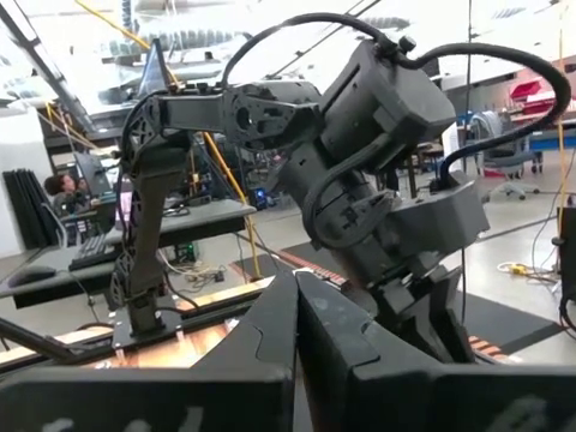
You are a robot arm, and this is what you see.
the surface at (419,112) range from camera - 252 millimeters
camera-to-surface at (255,342) distance - 65 millimeters
nearest pick (the surface at (472,232), the surface at (130,347)) - the surface at (472,232)
proximity winner the surface at (358,187) vs the surface at (143,129) - the surface at (358,187)
the surface at (466,211) z distance from camera - 271 millimeters
est. distance the surface at (419,112) to the surface at (358,187) - 64 millimeters
